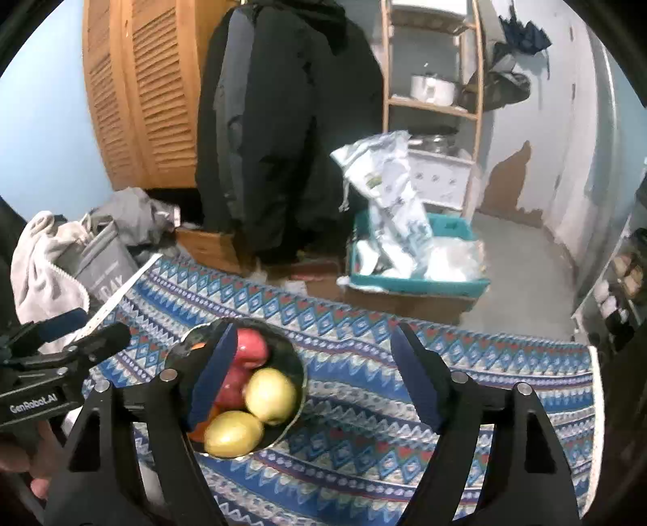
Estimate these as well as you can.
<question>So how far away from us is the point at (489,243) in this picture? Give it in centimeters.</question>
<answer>115.1 cm from the camera.</answer>
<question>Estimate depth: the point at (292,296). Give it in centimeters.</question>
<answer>Close to 47.4 cm.</answer>
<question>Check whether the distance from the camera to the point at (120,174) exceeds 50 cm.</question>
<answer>yes</answer>
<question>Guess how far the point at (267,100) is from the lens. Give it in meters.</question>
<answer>Maybe 0.470 m.</answer>
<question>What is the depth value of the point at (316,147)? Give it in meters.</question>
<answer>Approximately 0.565 m.</answer>
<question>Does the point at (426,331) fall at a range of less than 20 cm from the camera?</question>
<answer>no</answer>
